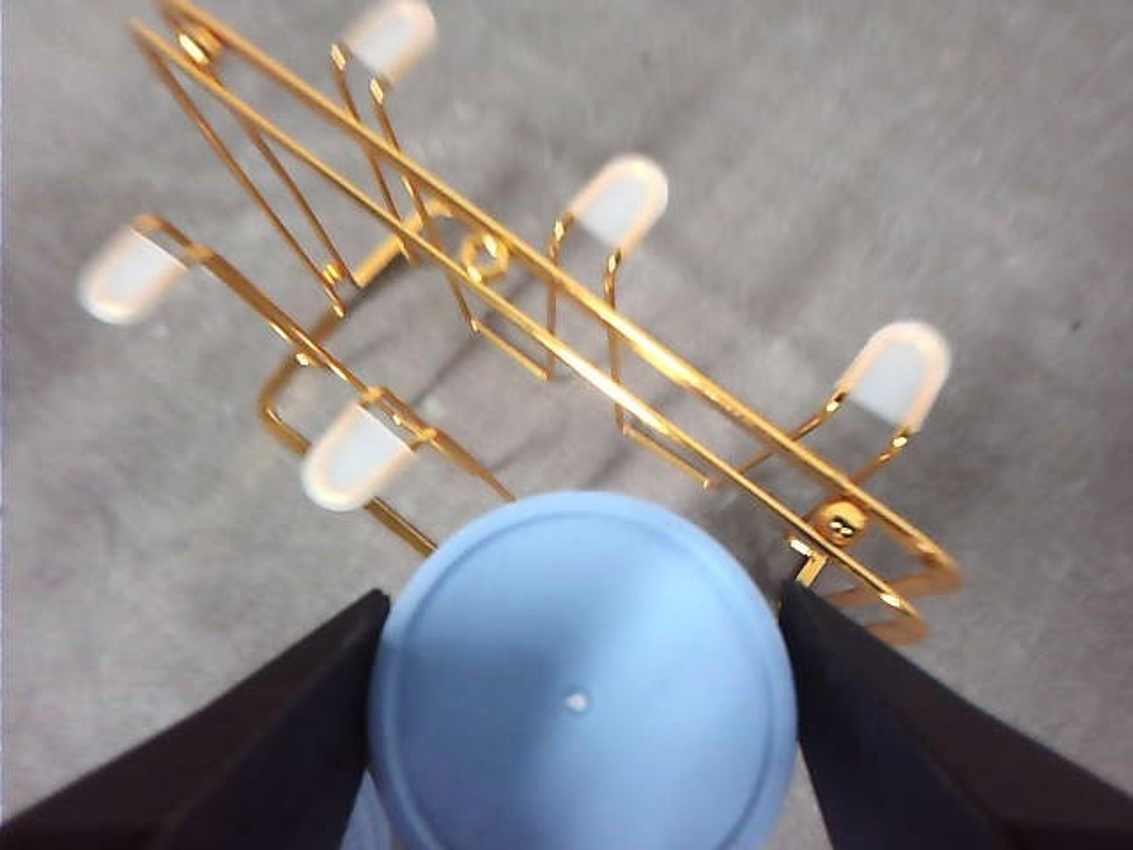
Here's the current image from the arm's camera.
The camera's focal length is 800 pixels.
[request] Depth estimate for the peg @ (363, 454), please. [inches]
[reply] 7.4 in
[request] Would you mind estimating how wide the peg @ (363, 454) is in inches?
[reply] 0.9 in
